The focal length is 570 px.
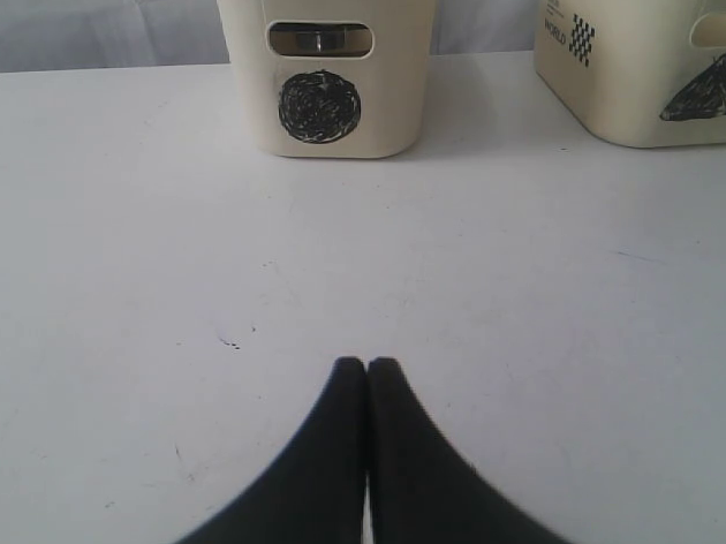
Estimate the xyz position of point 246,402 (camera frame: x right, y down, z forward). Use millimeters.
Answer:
(-61, 68, 298)

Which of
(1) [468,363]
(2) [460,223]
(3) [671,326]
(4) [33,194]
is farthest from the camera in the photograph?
(4) [33,194]

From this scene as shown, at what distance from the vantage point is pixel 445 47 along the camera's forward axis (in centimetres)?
73.5

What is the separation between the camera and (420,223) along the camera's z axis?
0.422 metres

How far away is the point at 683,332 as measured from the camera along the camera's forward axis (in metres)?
0.338

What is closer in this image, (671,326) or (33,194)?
(671,326)

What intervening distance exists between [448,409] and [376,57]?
0.267 meters

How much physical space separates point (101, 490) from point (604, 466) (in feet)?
0.756

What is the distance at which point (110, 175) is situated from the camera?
0.477 m

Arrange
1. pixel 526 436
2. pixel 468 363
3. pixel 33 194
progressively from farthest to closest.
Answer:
pixel 33 194 > pixel 468 363 > pixel 526 436

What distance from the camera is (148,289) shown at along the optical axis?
1.199 ft

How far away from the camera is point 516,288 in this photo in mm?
367

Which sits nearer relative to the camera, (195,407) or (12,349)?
(195,407)

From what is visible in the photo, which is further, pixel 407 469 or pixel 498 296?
pixel 498 296

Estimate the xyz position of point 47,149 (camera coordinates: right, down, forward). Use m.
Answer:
(-0.286, -0.112, 0.513)

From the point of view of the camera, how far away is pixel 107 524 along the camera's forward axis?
25.1 cm

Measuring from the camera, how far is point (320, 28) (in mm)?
419

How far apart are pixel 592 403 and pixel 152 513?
21.8cm

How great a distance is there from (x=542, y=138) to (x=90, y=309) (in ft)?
1.314

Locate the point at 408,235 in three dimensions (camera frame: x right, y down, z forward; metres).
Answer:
(0.033, -0.026, 0.411)

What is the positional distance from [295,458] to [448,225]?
35.4 cm

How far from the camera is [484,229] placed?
0.416 meters

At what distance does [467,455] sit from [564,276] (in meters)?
0.156
